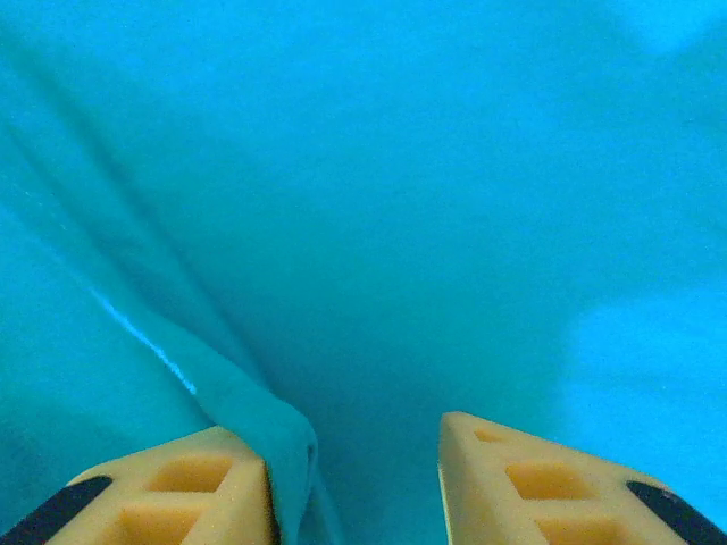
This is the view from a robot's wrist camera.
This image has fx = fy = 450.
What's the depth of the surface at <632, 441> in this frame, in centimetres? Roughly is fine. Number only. 12
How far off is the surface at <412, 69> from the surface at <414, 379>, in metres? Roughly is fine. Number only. 0.08
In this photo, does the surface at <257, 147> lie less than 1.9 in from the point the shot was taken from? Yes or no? no
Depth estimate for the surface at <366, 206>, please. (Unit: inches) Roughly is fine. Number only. 5
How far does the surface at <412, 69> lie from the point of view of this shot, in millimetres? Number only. 116
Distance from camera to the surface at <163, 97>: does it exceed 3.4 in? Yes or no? yes
